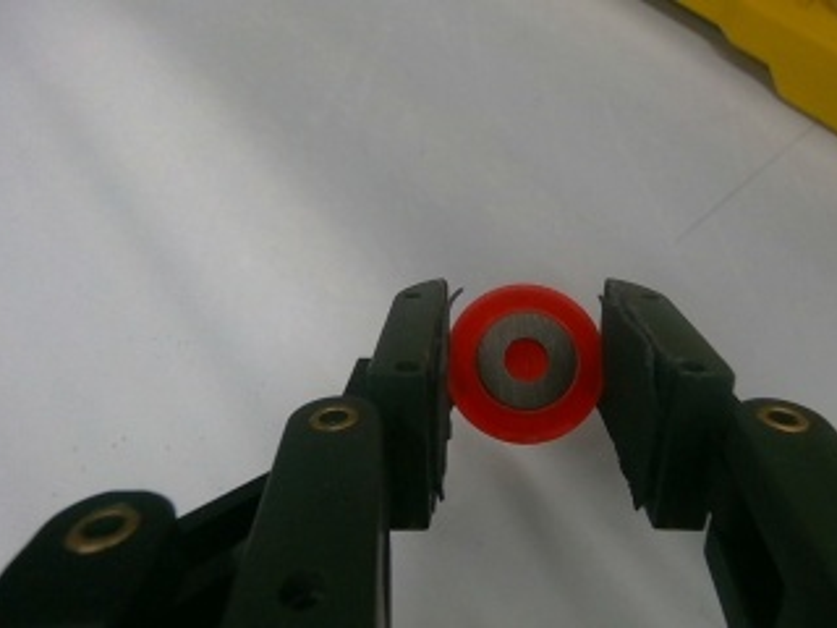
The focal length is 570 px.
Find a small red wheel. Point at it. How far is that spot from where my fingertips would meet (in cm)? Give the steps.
Where the fingertips would meet: pixel (525, 347), depth ≈ 11.2 cm
Small red wheel: pixel (524, 338), depth ≈ 9.0 cm
Forward = object depth - fingertip depth = 9.0 - 11.2 = -2.2 cm
Right of the fingertips ≈ -0.2 cm
Down from the fingertips ≈ -0.3 cm
Total distance = √(forward² + right² + down²) = √((-2.2)² + (-0.2)² + (-0.3)²) = 2.2 cm
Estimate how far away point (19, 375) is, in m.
0.14
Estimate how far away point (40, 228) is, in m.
0.17
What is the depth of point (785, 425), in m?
0.07
